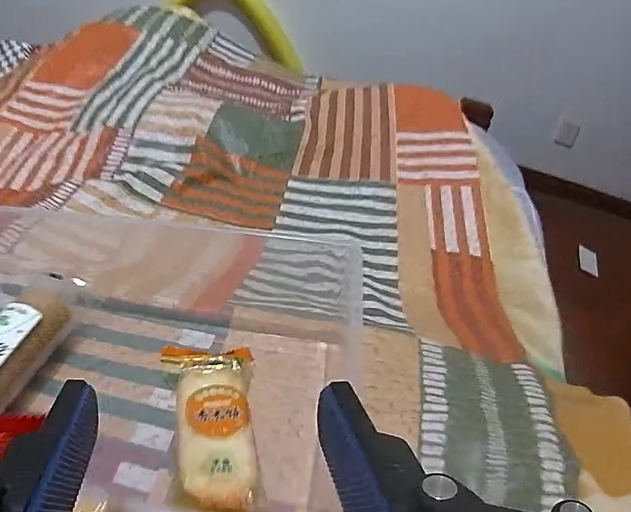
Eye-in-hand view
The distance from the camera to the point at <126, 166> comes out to 19.4 in.
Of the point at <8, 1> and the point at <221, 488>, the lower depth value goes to the point at <221, 488>.
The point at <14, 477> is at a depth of 2.6 in.
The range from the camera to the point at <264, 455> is 8.8 in.
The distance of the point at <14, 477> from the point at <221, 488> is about 5.1 in.
